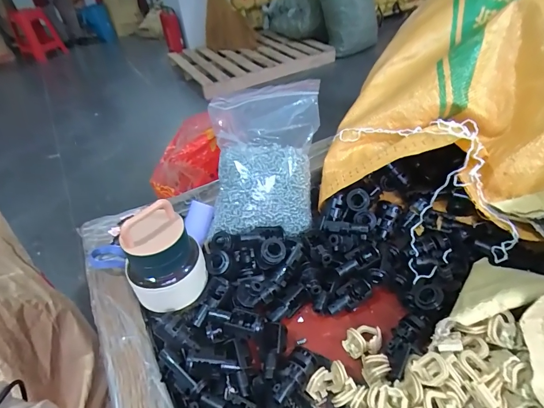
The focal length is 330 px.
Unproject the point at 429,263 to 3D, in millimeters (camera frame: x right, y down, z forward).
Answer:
(169, 64, 354)

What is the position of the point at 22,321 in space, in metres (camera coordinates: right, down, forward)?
(-0.497, 0.234, 0.661)

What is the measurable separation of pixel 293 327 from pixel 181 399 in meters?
0.13

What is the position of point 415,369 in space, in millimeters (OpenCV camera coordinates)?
(119, 137, 274)

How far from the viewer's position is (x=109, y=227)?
1.496 feet

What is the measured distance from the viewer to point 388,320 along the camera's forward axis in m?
0.35

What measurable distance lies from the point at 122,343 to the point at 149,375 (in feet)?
0.16

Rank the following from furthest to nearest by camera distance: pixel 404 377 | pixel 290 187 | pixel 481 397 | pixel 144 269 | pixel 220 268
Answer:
pixel 290 187
pixel 220 268
pixel 144 269
pixel 404 377
pixel 481 397

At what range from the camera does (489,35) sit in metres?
0.37

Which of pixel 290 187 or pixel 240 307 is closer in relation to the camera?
pixel 240 307

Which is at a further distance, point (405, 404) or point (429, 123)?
point (429, 123)

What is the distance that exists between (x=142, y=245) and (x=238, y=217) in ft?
0.40

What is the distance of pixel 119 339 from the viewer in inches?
13.23

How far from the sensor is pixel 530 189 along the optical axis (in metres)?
0.34

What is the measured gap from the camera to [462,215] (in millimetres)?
401

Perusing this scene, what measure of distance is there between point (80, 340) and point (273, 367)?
67.5cm

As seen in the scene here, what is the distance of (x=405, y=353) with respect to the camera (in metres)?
0.30

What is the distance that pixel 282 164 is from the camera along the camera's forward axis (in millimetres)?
402

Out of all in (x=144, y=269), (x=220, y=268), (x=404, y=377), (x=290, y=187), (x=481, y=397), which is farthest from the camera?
(x=290, y=187)

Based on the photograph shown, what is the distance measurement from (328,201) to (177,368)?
252 mm

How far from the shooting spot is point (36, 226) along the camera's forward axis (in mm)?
1606

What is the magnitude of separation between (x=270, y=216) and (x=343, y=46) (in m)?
2.63

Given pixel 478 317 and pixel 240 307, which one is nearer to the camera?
pixel 478 317
